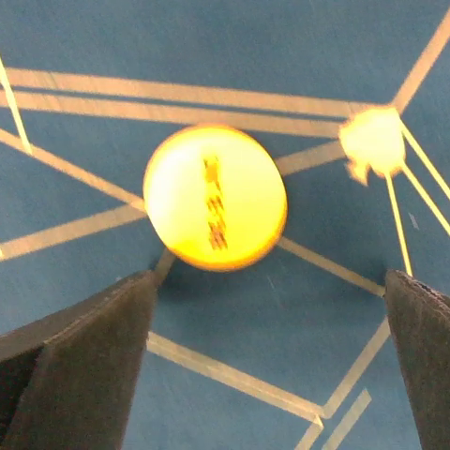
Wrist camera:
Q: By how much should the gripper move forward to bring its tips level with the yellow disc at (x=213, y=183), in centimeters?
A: 2.4 centimeters.
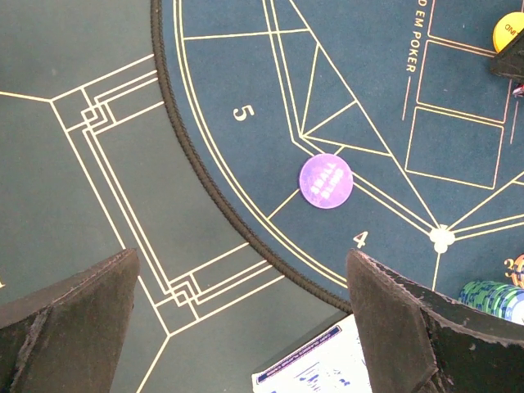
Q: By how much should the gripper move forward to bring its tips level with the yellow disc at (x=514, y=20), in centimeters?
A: 25.7 centimeters.
